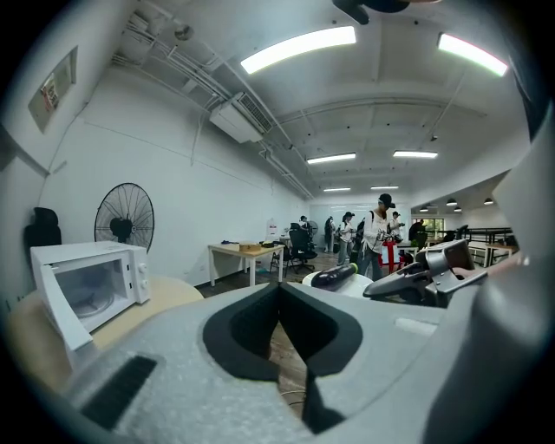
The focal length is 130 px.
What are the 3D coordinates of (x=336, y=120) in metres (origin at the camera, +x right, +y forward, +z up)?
(1.429, 2.634, 2.421)

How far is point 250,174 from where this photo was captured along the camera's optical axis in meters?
3.192

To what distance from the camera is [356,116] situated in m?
2.352

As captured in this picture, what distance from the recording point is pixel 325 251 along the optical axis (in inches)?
231.65

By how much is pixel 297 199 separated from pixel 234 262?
4743mm

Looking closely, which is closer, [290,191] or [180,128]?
[180,128]

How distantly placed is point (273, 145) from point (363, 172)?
4501 millimetres

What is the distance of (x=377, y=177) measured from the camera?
5.384 metres

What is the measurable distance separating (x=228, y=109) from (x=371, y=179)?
22.364 feet

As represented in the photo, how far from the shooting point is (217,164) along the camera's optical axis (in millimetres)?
2269

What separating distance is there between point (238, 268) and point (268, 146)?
2.866 m

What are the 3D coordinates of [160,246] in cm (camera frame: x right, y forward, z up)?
(-158.3, 140.9, -37.5)

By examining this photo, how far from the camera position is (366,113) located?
7.111 feet

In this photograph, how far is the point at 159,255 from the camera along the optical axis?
1388 mm

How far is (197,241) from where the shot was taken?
194.2cm

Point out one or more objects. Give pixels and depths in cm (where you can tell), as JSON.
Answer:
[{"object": "eggplant", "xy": [334, 276], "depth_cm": 22.7}, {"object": "microwave", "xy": [91, 282]}]

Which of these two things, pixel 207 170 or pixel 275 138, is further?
pixel 275 138

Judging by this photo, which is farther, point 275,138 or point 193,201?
point 275,138
